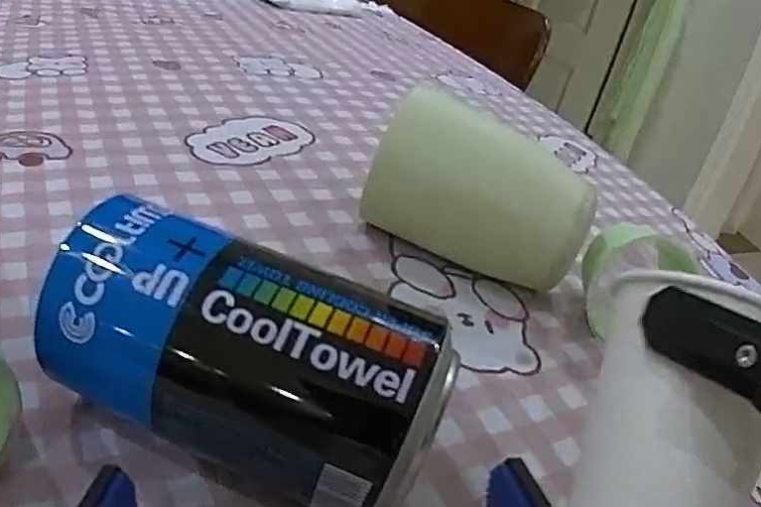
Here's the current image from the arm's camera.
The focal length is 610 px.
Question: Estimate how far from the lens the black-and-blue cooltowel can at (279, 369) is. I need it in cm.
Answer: Seen from the camera, the black-and-blue cooltowel can at (279, 369) lies at a depth of 14.9 cm.

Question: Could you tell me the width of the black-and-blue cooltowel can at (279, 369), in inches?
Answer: The black-and-blue cooltowel can at (279, 369) has a width of 2.3 in.

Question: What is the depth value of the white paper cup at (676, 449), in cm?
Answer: In this image, the depth of the white paper cup at (676, 449) is roughly 14.0 cm.

